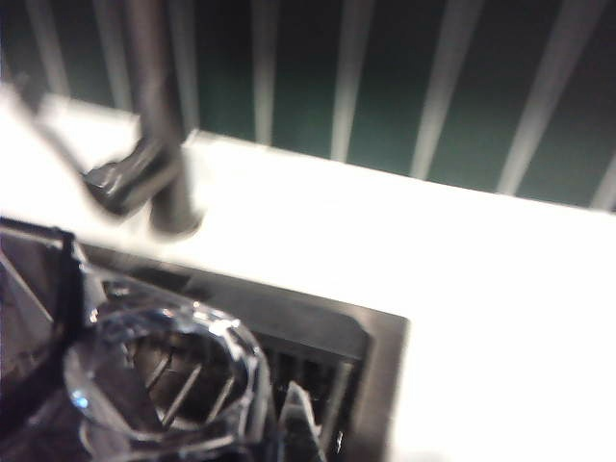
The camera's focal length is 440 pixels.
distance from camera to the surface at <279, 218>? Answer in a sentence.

I'd say 45.6 centimeters.

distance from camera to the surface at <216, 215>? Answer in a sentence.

I'd say 45.8 centimeters.

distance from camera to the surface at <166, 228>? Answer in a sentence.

I'd say 40.5 centimeters.

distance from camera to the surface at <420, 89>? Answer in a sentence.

I'd say 35.6 centimeters.

